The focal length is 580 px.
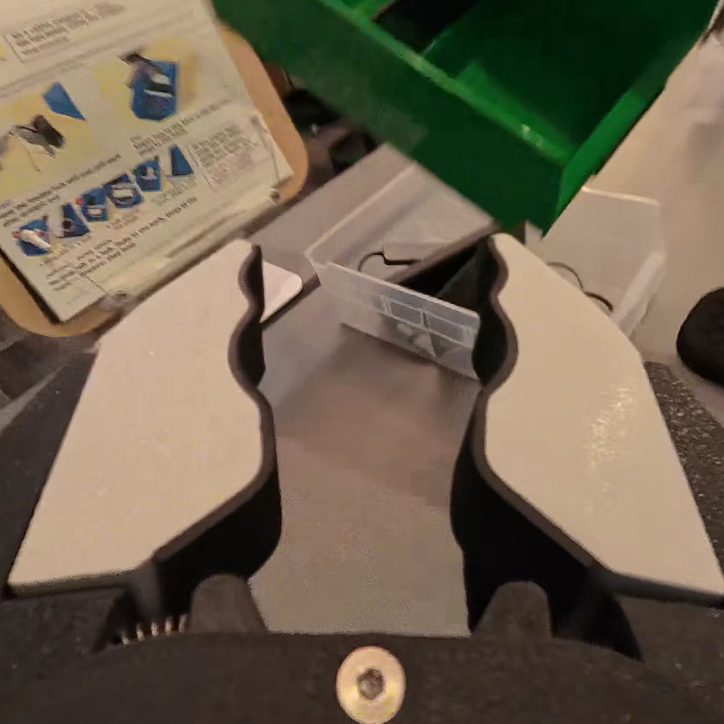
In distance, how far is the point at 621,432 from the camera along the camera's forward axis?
0.080 meters

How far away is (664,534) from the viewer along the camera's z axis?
6.8 cm

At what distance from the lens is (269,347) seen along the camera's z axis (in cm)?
65.0

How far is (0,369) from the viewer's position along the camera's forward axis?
197.6cm

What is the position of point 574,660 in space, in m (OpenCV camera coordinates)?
(0.019, 0.026, 0.055)

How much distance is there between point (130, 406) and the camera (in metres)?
0.084

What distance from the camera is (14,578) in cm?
6.6

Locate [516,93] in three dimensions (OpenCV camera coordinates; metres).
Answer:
(0.114, -0.199, 0.394)

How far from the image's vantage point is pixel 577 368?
9.0 centimetres

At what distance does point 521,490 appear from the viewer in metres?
0.073

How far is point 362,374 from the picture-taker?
1.932 feet
